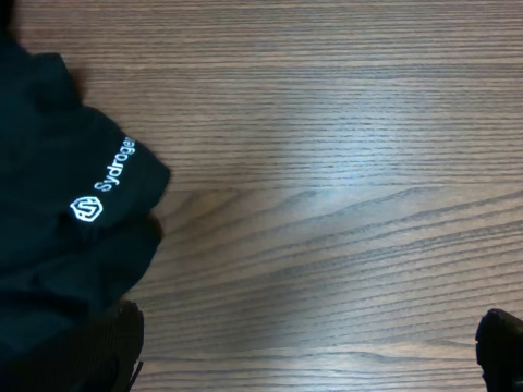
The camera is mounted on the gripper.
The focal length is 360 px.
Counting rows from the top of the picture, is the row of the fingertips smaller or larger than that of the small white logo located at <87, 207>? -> The row number is larger for the fingertips.
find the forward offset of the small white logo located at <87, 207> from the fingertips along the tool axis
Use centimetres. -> 11.8 centimeters or so.
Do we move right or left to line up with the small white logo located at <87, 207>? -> Confirmed: left.
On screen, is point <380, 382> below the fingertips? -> Yes.
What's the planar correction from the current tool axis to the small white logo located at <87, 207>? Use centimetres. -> It's 13.6 centimeters left and 2.8 centimeters down in the gripper's frame.
